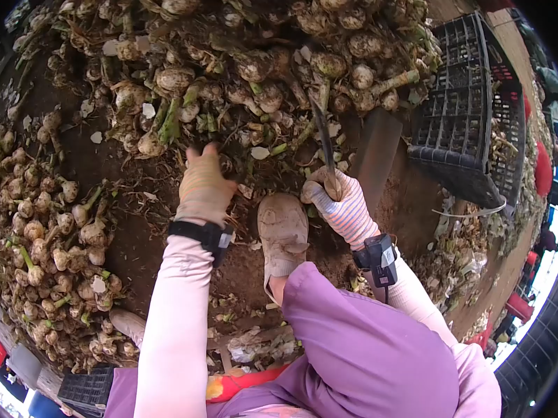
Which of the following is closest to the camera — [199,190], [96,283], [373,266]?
[373,266]

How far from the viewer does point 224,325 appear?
1.625ft

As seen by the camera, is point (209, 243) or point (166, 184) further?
point (166, 184)

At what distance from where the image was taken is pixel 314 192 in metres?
0.280

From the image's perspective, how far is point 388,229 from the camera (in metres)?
0.476

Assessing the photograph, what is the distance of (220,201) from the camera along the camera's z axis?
27.7 cm

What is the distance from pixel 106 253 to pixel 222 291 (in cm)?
29.5

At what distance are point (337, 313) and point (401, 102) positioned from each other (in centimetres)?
45.4

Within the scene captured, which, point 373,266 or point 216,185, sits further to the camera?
point 216,185

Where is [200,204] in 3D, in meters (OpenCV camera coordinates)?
(-0.100, -0.006, 0.263)

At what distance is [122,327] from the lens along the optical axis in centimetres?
35.9

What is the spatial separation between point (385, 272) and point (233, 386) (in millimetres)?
375

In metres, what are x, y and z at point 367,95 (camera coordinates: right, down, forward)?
(0.162, -0.205, 0.325)

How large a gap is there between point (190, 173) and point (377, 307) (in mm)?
296

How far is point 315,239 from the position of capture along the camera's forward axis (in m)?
0.456

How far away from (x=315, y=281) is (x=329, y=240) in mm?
212

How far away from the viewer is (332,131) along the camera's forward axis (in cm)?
37.7

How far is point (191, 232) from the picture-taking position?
24.5 centimetres

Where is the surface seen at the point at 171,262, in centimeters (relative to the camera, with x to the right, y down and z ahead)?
(-12.9, 6.4, 22.9)

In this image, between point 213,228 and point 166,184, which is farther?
point 166,184

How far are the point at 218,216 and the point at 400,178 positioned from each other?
1.354ft

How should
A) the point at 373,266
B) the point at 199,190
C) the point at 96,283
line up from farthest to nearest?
the point at 96,283
the point at 199,190
the point at 373,266

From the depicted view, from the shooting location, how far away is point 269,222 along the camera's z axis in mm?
382
